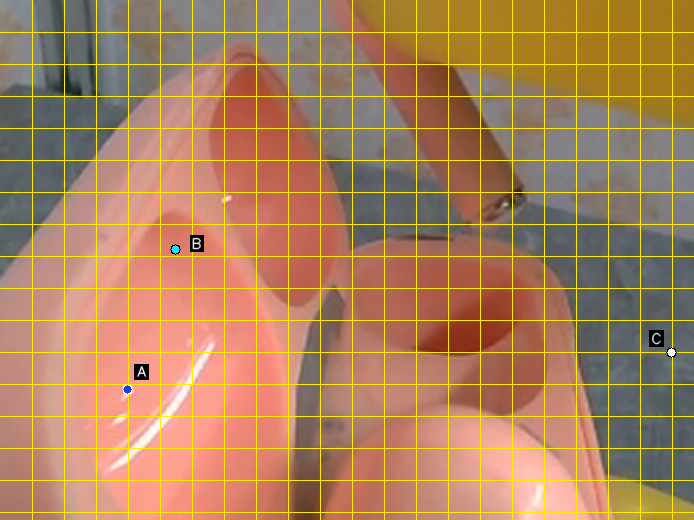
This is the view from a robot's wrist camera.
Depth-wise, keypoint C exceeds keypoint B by 18.6 inches.
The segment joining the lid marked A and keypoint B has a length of 0.4 inches.
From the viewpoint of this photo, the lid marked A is 2.5 inches away.
